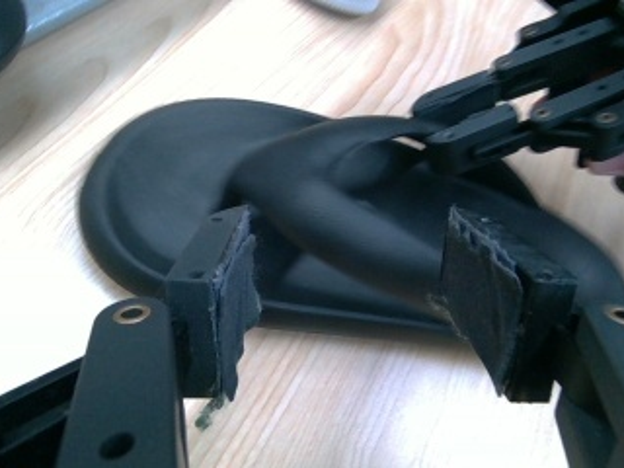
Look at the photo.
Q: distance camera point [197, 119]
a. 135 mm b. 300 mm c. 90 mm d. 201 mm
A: d.
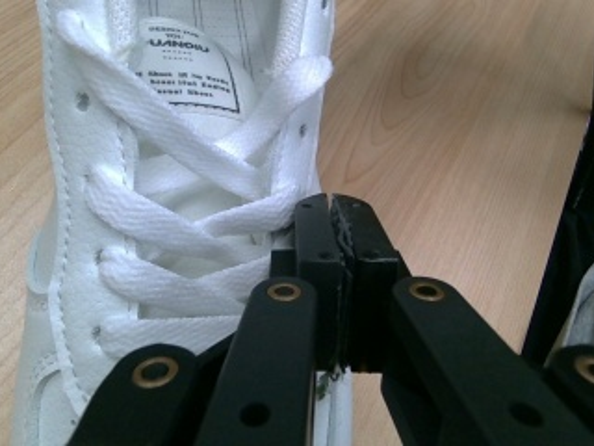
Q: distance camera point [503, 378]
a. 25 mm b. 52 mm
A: b.
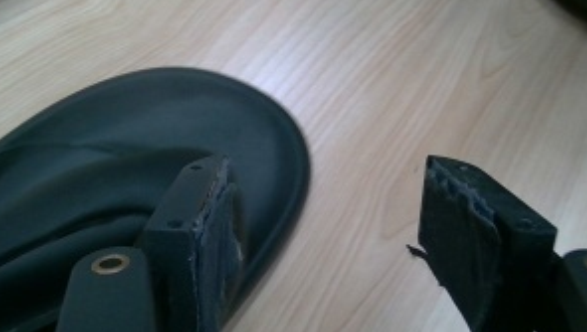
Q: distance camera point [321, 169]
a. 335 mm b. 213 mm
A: b.
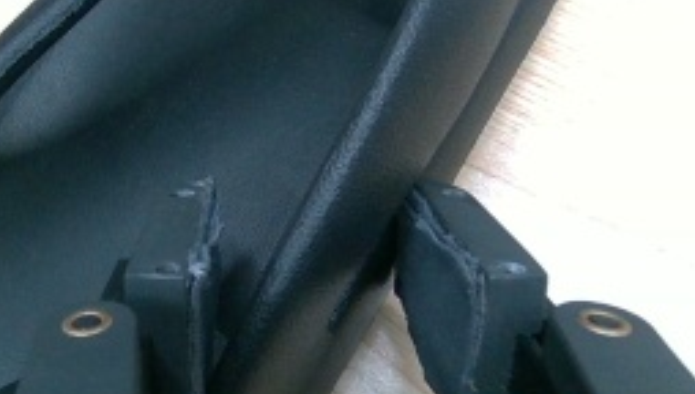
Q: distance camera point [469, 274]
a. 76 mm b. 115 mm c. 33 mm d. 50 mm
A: a.
